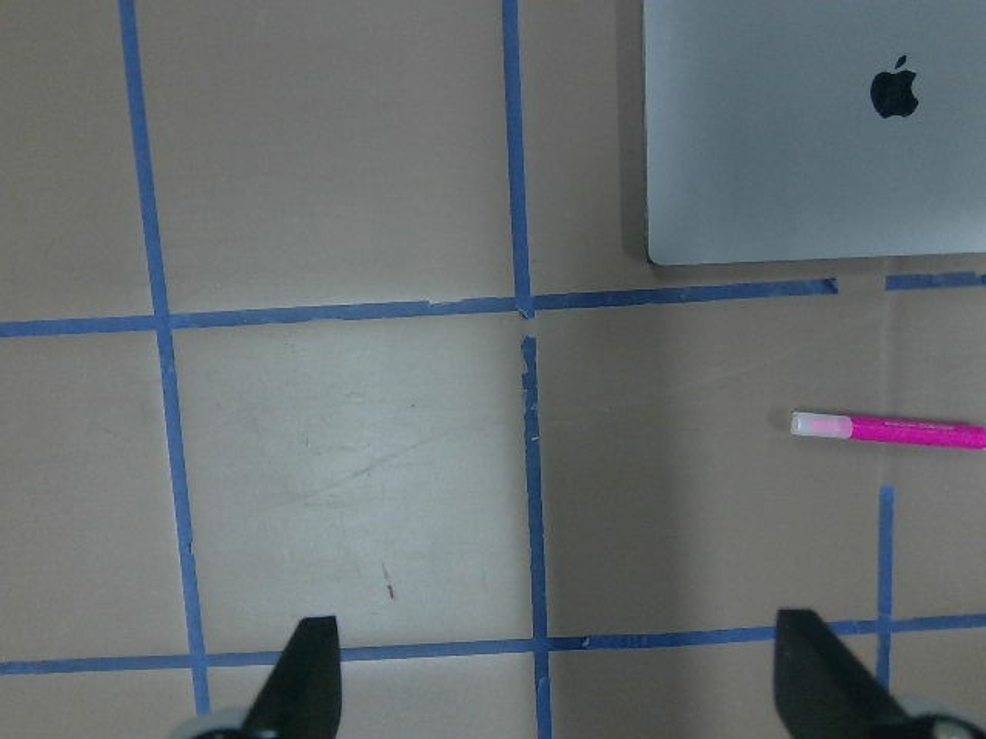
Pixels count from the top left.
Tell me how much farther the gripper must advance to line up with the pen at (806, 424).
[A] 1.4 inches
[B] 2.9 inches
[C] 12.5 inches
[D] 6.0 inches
C
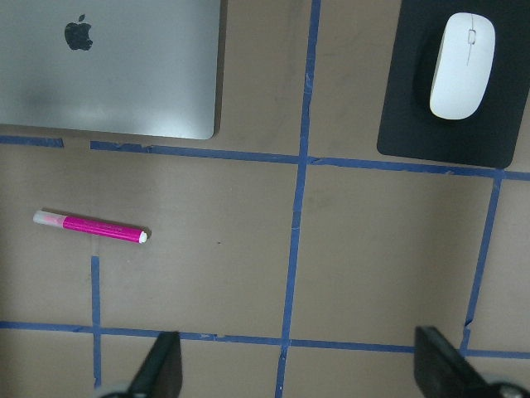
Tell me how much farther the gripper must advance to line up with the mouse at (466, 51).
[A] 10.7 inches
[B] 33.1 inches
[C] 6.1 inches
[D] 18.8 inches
A
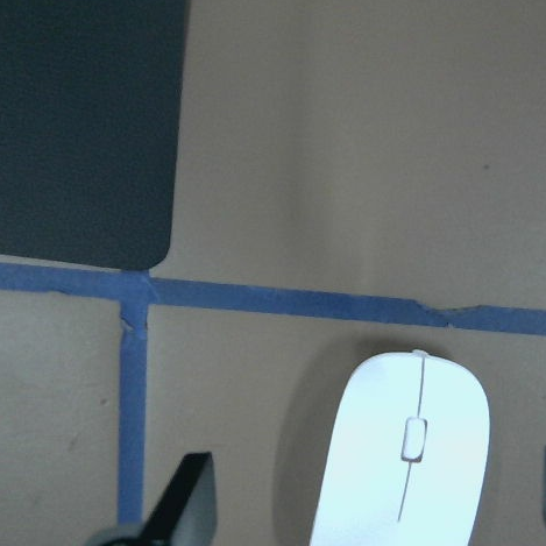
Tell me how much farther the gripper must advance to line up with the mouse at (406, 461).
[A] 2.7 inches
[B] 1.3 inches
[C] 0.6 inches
B
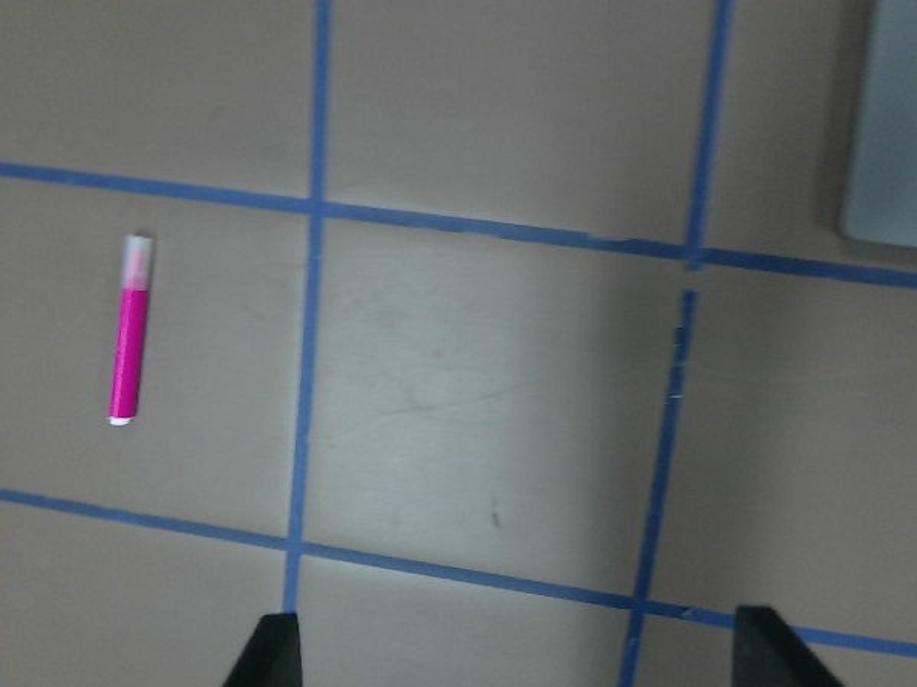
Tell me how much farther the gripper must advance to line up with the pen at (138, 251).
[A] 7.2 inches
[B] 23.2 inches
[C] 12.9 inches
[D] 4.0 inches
C
